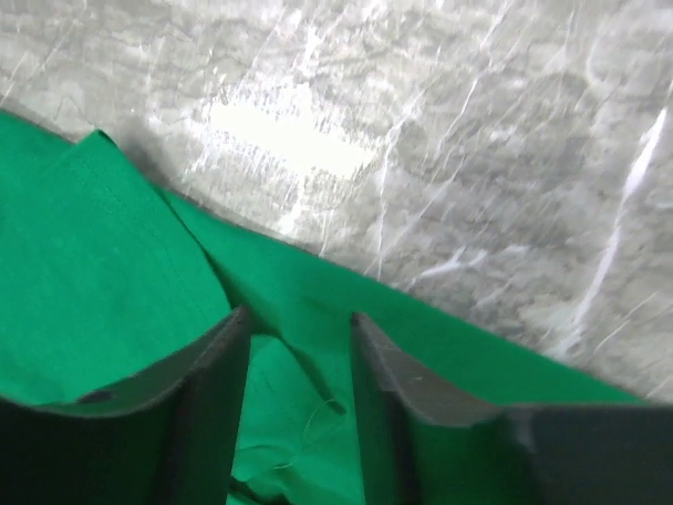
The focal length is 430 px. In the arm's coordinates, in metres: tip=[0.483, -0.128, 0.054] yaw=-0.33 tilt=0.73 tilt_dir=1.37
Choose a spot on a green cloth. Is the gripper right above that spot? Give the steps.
Green cloth: at (99, 271)
Going straight down, the gripper lands at: (312, 298)
Error right in the image ≈ -0.092 m
Error up in the image ≈ 0.010 m
Image right, in the arm's axes = (cos(yaw), sin(yaw)) = (cos(-0.33), sin(-0.33)) = (0.946, -0.324)
Image up, in the arm's axes = (-sin(yaw), cos(yaw)) = (0.324, 0.946)
Move = error right × image right + error up × image up = -0.092 × (0.946, -0.324) + 0.010 × (0.324, 0.946) = (-0.084, 0.039) m
Goal = tip + move = (0.483, -0.128) + (-0.084, 0.039) = (0.399, -0.089) m
Length of the move = √((-0.084)² + 0.039²) = 0.093 m
Lined up (within 0.02 m)? 0.093 ≥ 0.02, so no
